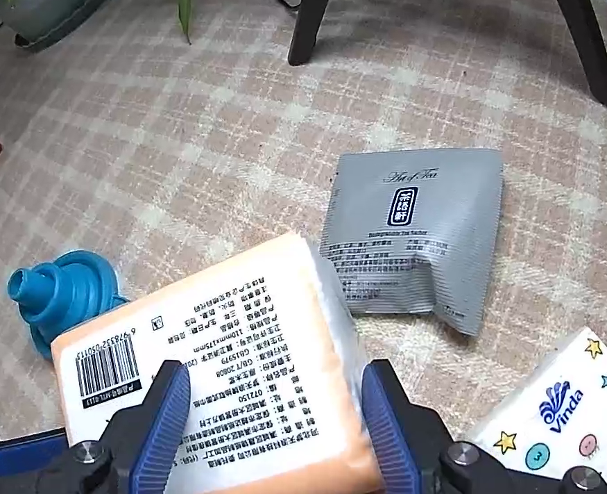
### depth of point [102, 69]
Approx. 293 millimetres

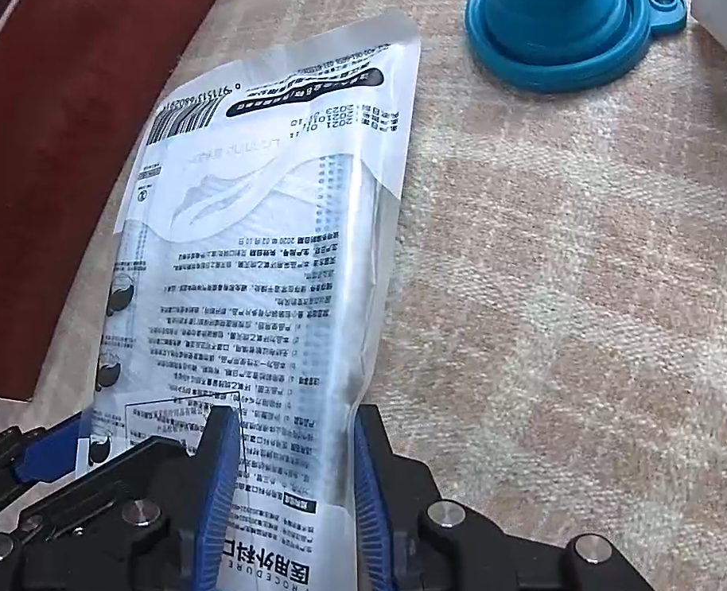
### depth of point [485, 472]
Approx. 118 millimetres

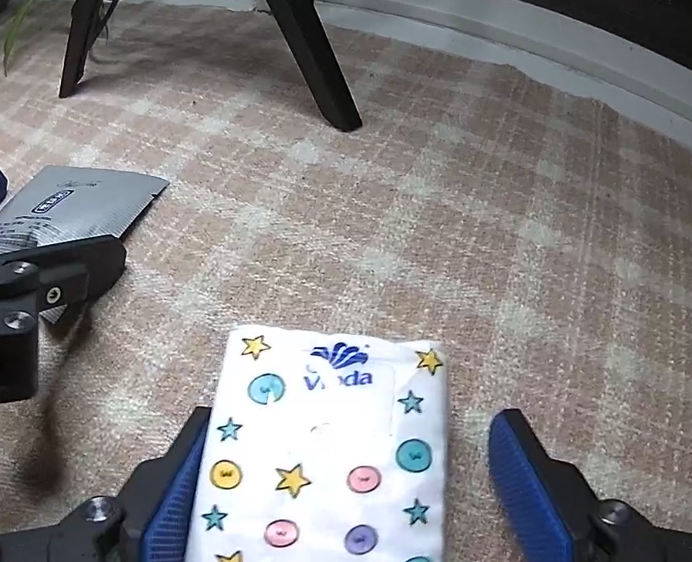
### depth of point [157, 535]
Approx. 70 millimetres

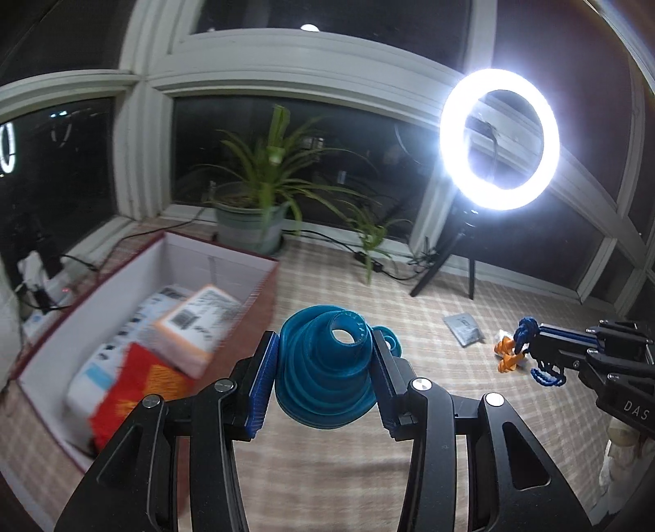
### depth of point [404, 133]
Approx. 458 millimetres

